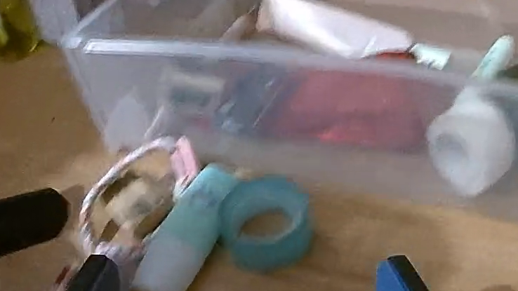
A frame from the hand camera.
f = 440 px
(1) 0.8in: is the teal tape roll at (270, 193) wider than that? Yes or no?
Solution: Yes.
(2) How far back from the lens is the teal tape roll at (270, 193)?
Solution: 188mm.
